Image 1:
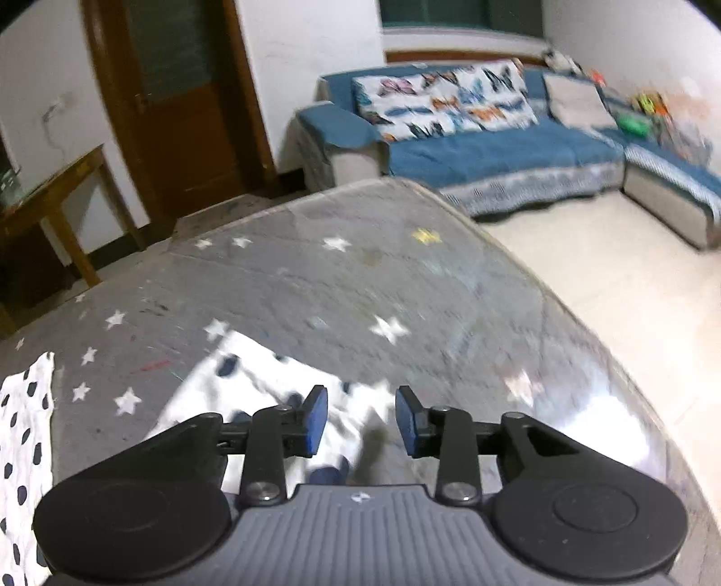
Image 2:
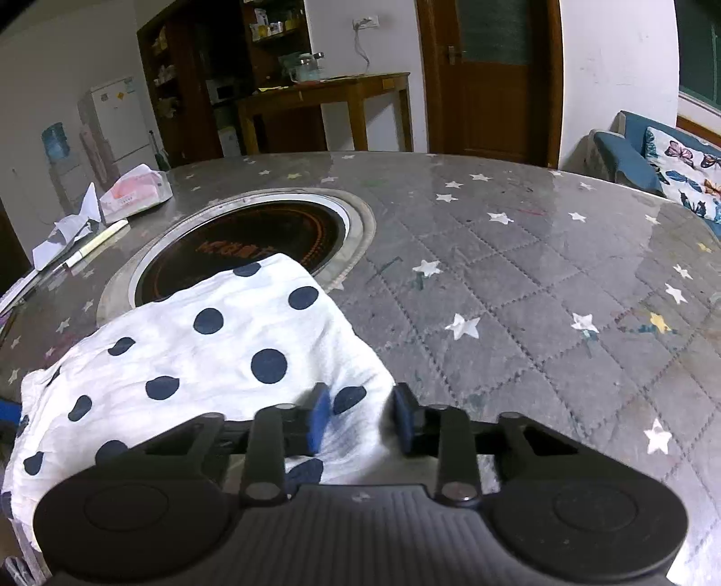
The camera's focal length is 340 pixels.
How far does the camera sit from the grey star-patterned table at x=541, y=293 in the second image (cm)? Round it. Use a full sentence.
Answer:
The distance between the lens and the grey star-patterned table at x=541, y=293 in the second image is 22 cm.
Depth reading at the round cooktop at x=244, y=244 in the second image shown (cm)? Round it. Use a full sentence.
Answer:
The picture puts the round cooktop at x=244, y=244 in the second image shown at a depth of 34 cm.
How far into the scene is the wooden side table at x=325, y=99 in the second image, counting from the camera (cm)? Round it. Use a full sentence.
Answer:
Looking through the camera, the wooden side table at x=325, y=99 in the second image is about 134 cm away.
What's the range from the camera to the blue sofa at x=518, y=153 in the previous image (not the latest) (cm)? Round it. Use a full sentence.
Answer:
The blue sofa at x=518, y=153 in the previous image (not the latest) is at a depth of 131 cm.
